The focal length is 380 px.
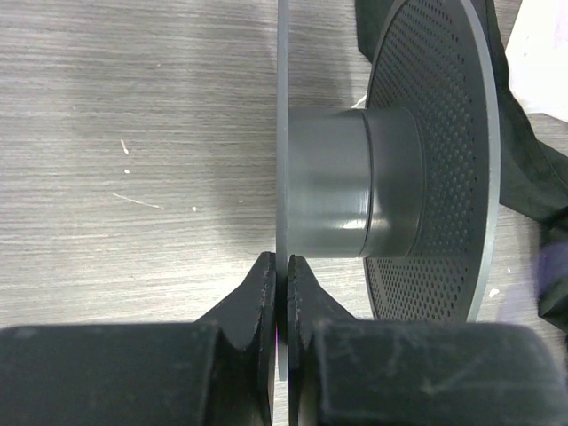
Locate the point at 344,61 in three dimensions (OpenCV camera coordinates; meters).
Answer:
(0.048, -0.120, 0.303)

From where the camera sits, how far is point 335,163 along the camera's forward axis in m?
0.165

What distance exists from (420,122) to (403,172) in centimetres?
2.4

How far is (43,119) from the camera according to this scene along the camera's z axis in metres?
0.262

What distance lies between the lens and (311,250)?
0.178 meters

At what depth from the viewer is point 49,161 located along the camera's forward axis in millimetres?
268

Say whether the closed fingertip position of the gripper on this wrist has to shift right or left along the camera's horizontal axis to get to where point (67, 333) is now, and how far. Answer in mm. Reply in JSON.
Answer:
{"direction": "left", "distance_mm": 18}

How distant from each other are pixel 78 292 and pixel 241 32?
0.230 meters

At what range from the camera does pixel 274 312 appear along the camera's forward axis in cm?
9.5

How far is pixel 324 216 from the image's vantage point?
0.547 ft

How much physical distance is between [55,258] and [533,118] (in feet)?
1.403

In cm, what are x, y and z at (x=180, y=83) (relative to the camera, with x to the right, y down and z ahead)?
(-7.5, -9.4, 27.8)

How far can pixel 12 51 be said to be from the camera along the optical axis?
25.0 cm

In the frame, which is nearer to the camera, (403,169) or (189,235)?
(403,169)

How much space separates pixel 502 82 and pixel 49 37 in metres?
0.350

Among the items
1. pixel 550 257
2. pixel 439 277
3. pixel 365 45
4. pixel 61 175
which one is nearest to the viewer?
pixel 439 277

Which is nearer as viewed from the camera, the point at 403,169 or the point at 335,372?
the point at 335,372

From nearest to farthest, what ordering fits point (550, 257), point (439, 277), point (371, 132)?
point (439, 277) → point (371, 132) → point (550, 257)

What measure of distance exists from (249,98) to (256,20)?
0.181 feet

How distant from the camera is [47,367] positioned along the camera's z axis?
0.031 metres

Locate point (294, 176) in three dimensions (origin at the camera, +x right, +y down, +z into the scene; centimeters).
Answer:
(0.4, -1.6, 16.3)

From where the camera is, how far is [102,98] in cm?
26.8

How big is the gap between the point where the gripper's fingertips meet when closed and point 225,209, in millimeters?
164

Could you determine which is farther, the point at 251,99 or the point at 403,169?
the point at 251,99

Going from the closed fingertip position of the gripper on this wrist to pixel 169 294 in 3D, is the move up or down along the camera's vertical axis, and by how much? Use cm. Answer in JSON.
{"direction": "down", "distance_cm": 4.7}

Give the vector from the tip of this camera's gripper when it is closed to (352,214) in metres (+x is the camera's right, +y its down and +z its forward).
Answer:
(0.031, -0.018, 0.018)

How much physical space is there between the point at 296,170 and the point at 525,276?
0.347 meters
